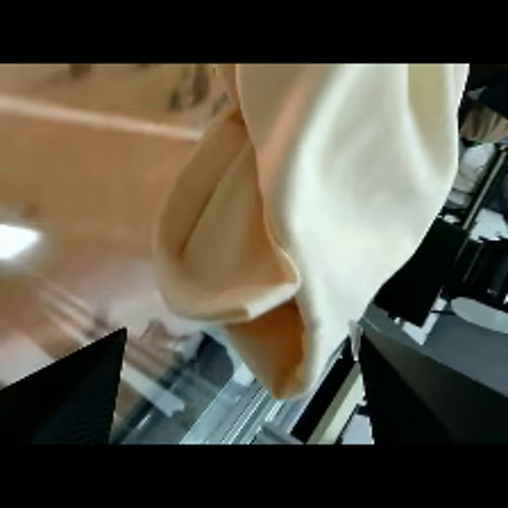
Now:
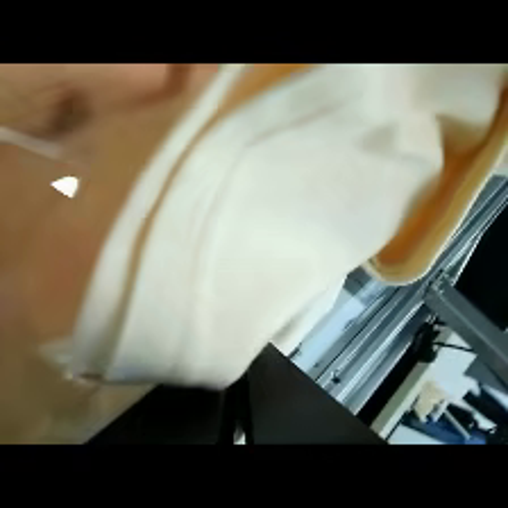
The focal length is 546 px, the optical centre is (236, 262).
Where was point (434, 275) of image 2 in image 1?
hidden
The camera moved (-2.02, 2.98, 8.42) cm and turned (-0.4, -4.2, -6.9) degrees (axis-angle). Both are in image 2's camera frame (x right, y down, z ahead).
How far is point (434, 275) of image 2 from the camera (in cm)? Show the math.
In image 1: hidden, so can't triangulate
Depth: about 49.0 cm
